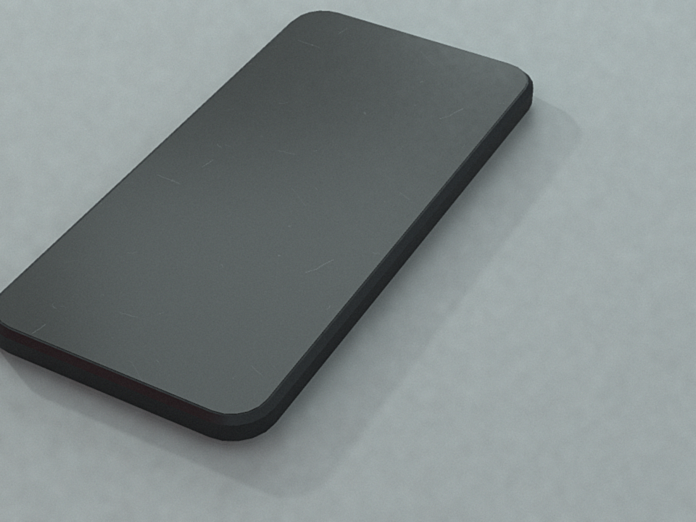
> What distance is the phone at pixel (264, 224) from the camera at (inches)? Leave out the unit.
16
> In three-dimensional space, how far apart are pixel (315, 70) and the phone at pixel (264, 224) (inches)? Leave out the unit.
3
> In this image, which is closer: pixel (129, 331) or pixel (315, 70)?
pixel (129, 331)
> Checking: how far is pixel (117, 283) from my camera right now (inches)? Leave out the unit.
16
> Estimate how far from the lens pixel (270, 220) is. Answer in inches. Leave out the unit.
16
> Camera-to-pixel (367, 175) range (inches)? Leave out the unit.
17
